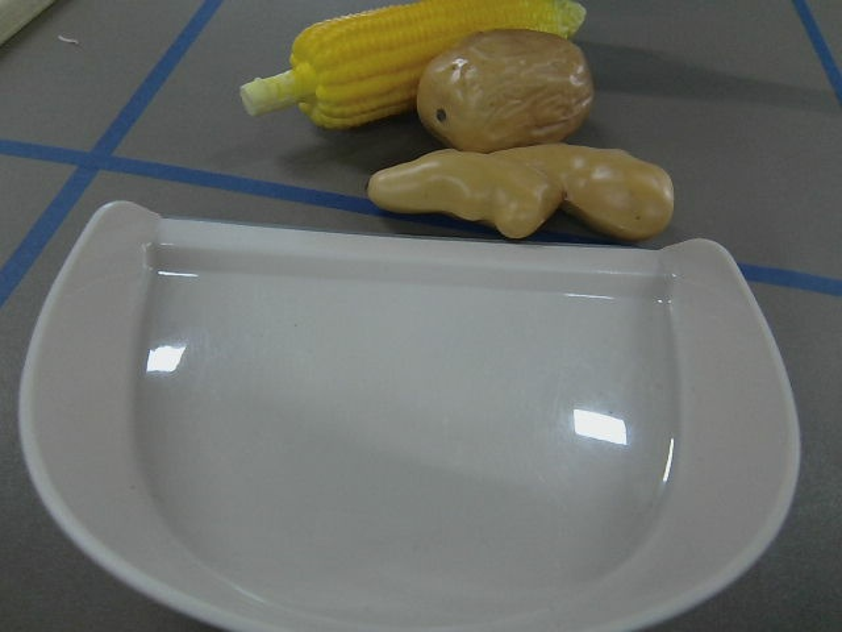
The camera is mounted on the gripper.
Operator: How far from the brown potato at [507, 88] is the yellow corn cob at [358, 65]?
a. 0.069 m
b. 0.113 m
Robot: a
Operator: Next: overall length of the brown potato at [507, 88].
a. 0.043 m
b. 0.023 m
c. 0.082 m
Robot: c
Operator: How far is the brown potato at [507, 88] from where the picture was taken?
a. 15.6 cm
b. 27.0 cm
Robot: b
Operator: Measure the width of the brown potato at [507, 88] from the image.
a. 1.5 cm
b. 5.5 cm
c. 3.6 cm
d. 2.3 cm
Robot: b
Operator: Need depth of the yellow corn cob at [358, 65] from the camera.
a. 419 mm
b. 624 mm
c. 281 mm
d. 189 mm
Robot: c
